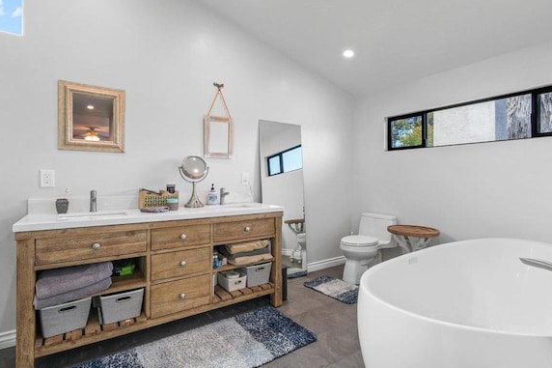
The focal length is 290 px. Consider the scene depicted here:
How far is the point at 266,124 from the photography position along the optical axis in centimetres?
315

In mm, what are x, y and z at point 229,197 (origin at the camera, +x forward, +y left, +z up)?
(2913, 471, -132)

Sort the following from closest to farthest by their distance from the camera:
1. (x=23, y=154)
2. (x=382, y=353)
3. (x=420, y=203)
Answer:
(x=382, y=353), (x=23, y=154), (x=420, y=203)

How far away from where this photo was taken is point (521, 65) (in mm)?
2556

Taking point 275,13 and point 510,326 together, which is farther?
point 275,13

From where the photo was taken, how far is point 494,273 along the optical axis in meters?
2.33

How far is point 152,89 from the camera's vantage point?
2441 mm

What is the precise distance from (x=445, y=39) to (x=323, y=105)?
1416 mm

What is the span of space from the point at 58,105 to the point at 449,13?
305 centimetres

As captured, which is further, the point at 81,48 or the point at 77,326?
the point at 81,48

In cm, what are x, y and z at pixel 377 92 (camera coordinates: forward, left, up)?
(369, -127, 115)

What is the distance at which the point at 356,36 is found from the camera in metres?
2.78

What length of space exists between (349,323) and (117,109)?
98.4 inches

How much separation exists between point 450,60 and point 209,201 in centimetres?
267

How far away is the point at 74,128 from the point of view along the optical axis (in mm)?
2124

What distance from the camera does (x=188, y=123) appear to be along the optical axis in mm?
2637

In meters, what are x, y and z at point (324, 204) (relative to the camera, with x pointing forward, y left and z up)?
(3.70, -0.60, -0.25)

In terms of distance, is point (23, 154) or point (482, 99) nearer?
point (23, 154)

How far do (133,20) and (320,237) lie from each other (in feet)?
9.72

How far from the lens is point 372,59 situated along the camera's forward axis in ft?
10.1

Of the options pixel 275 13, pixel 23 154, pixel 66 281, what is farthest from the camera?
pixel 275 13

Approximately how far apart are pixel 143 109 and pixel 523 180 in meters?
3.27

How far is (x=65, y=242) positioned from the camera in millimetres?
1669
